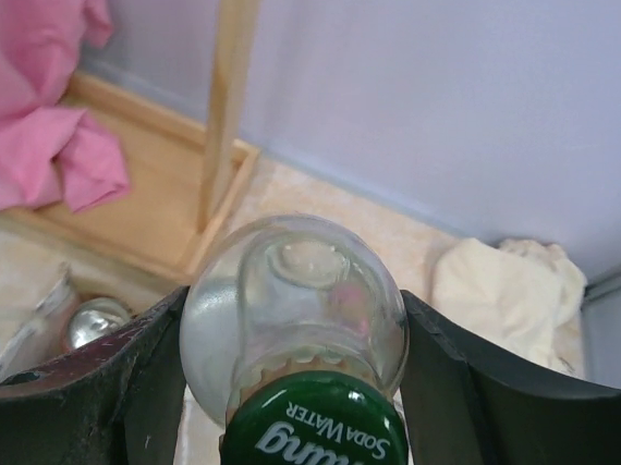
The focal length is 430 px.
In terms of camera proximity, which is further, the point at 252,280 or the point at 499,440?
the point at 252,280

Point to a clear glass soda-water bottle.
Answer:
(297,297)

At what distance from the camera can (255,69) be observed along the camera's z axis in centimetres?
59.8

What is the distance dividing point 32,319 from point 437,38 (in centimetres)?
49.8

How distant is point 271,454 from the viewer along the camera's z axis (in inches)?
2.94

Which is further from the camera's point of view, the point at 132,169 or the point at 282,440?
the point at 132,169

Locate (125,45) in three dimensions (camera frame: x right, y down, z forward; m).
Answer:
(-0.273, -0.277, 0.626)

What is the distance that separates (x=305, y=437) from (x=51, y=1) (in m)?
0.583

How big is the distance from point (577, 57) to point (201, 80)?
493 mm

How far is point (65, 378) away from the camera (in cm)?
7.2

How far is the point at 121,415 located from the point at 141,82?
27.15 inches

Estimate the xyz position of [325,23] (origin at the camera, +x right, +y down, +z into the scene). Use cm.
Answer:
(1.8, -25.5, 51.9)

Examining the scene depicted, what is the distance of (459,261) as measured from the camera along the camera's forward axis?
61.0 centimetres

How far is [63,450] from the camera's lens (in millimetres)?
61

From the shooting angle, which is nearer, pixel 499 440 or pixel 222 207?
pixel 499 440

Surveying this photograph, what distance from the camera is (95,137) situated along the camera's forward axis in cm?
55.5

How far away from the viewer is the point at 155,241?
1.795 feet

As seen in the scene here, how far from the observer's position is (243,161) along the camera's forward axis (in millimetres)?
602
